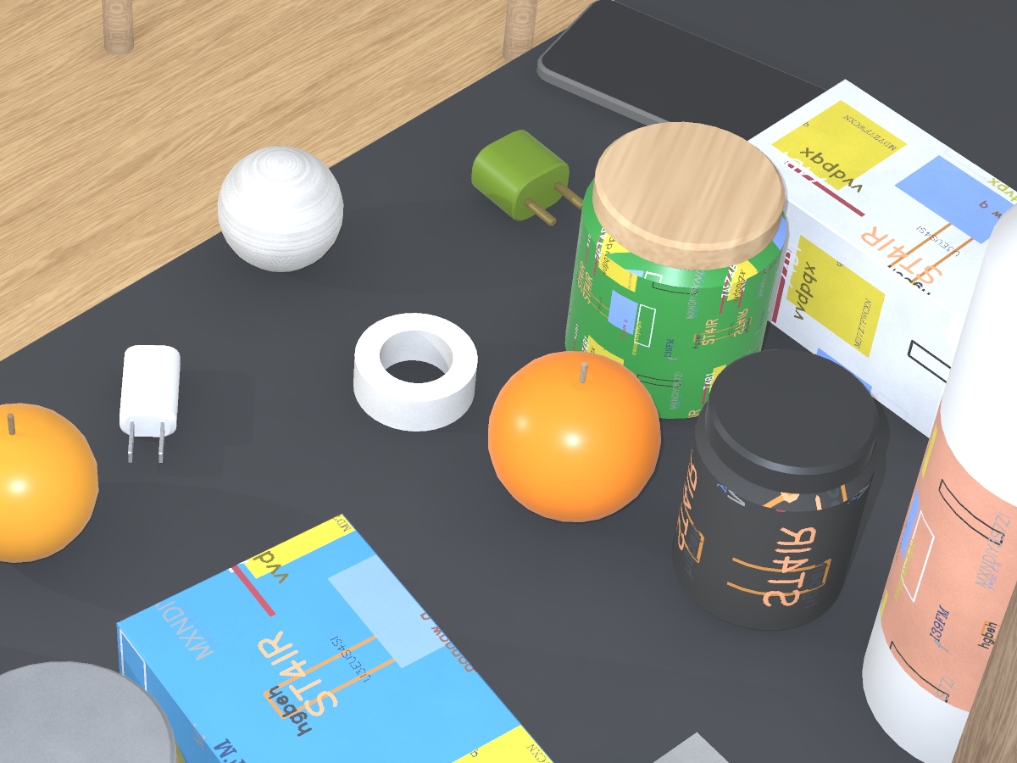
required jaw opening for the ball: 5.5 centimetres
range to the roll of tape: 105.3 centimetres
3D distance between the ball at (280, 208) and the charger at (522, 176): 12.4 centimetres
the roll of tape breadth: 5.3 centimetres
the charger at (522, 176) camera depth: 114.6 centimetres
